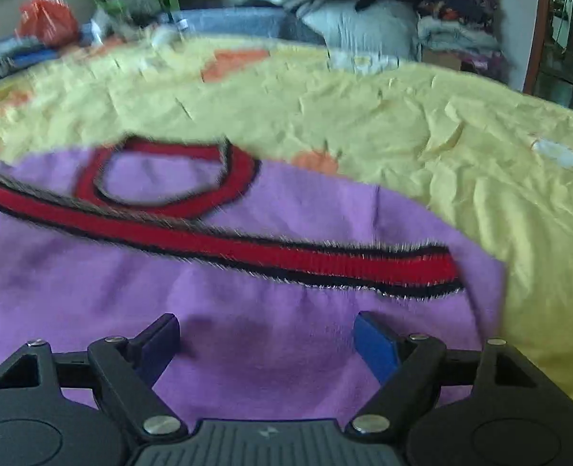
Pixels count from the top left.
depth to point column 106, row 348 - 8.3 cm.
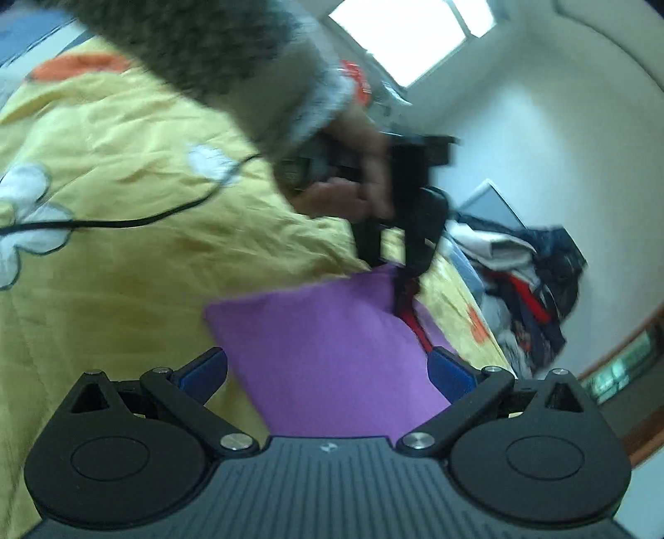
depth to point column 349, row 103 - 19.3 cm.
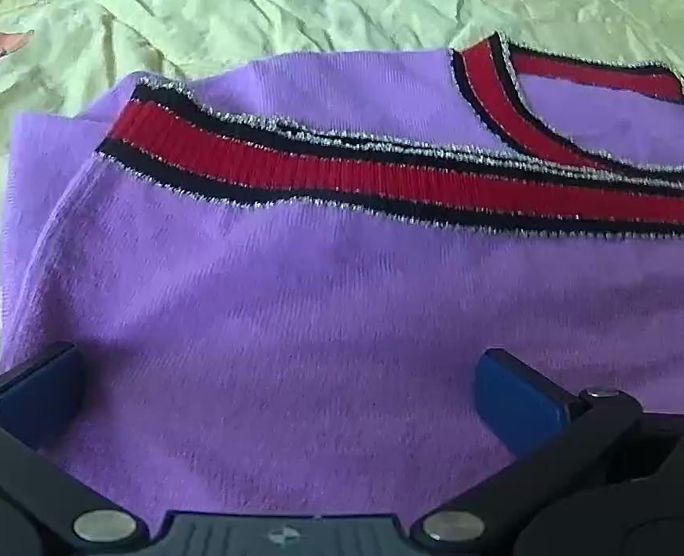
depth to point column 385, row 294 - 16.4 cm.
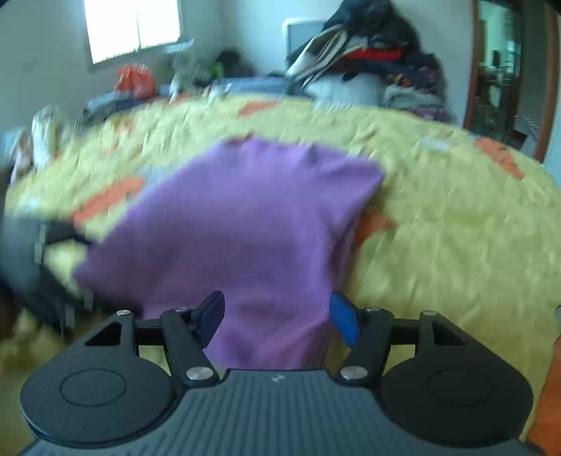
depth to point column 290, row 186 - 27.9 cm.
